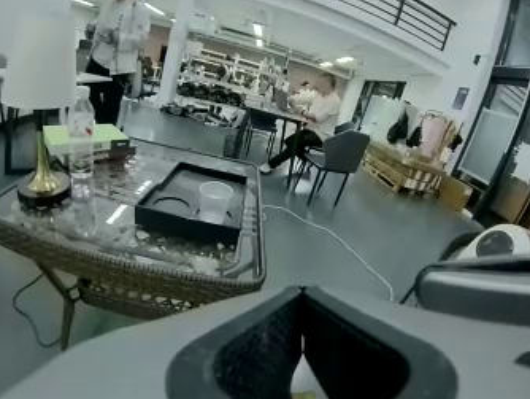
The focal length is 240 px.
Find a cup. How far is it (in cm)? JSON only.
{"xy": [215, 194], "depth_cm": 49.2}
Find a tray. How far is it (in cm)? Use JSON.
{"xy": [168, 209], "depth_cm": 48.2}
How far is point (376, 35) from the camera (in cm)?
398.9
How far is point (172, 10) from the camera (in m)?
3.77
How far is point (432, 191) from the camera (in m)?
3.78
